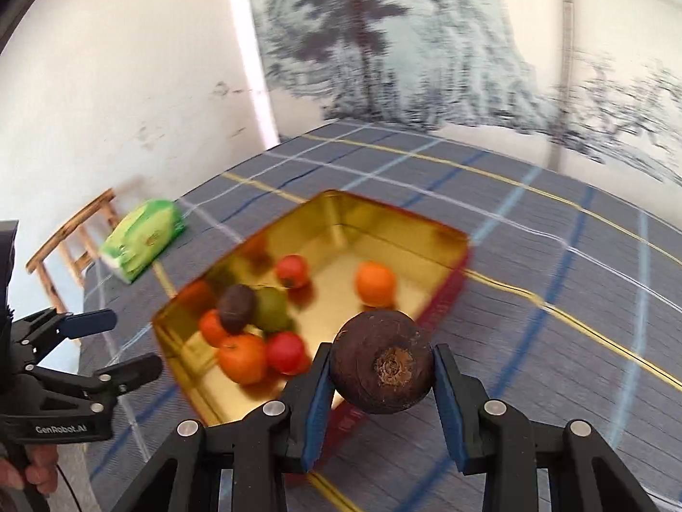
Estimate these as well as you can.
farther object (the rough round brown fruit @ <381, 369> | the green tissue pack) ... green tissue pack
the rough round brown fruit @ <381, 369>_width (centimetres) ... 3.8
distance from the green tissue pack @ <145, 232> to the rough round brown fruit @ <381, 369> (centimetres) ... 41.1
